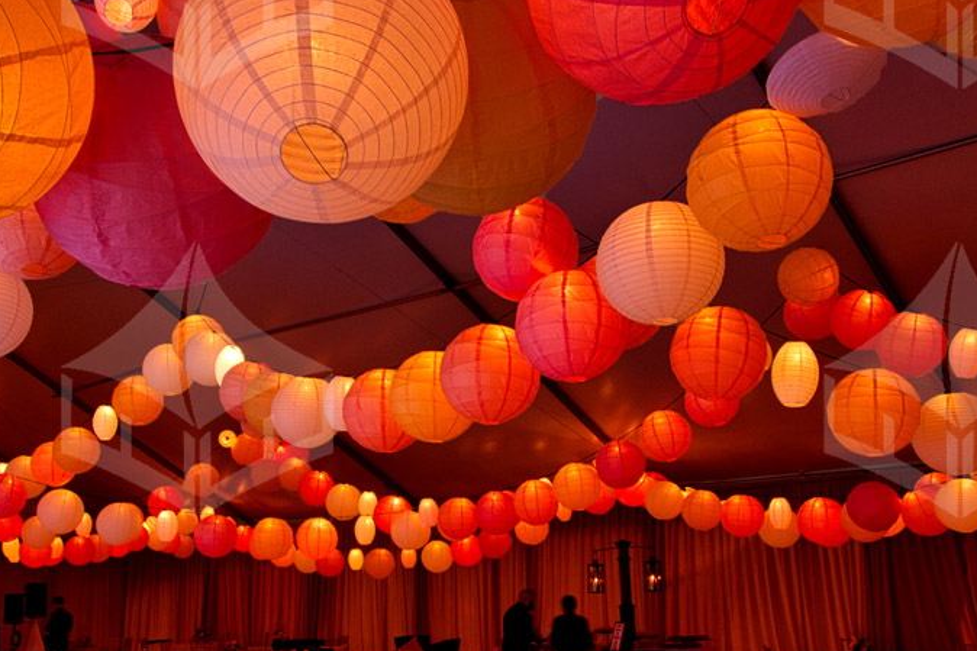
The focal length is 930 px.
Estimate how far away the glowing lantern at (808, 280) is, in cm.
488.3
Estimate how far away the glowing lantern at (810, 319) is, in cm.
543.0
